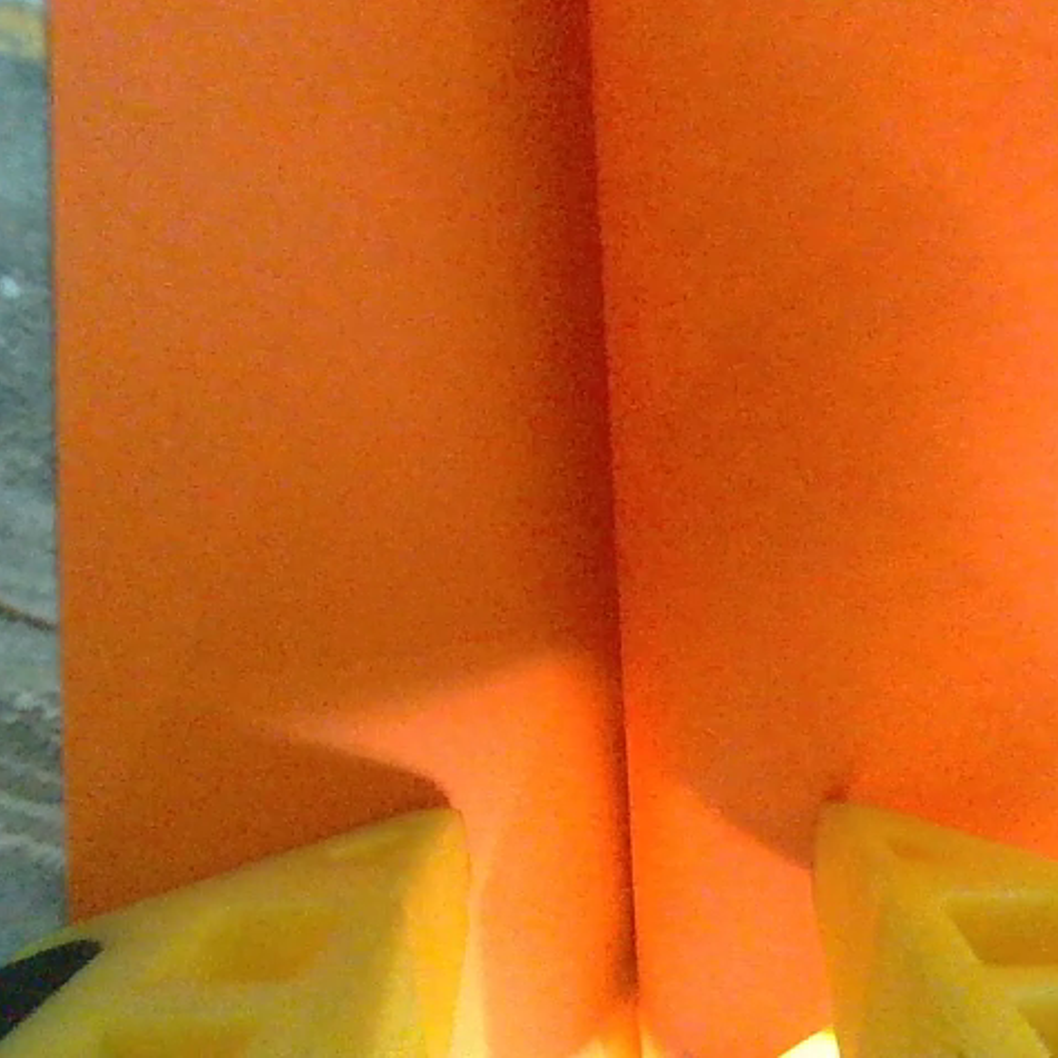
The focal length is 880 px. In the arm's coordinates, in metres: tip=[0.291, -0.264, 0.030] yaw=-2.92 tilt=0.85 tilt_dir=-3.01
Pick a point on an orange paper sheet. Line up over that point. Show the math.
Orange paper sheet: pixel (613, 435)
Where the gripper would land: (554, 794)
Gap right in the picture ≈ 0.019 m
Gap up in the picture ≈ 0.037 m
Picture right, in the arm's axes = (cos(yaw), sin(yaw)) = (cos(-2.92), sin(-2.92)) = (-0.976, -0.220)
Picture up, in the arm's axes = (-sin(yaw), cos(yaw)) = (0.220, -0.976)
Move = gap right × picture right + gap up × picture up = 0.019 × (-0.976, -0.220) + 0.037 × (0.220, -0.976) = (-0.010, -0.040) m
Target = tip + move = (0.291, -0.264) + (-0.010, -0.040) = (0.281, -0.304) m
Distance to move = √((-0.010)² + (-0.040)²) = 0.041 m
Lined up to begin with (within 0.02 m)? 0.041 ≥ 0.02, so no
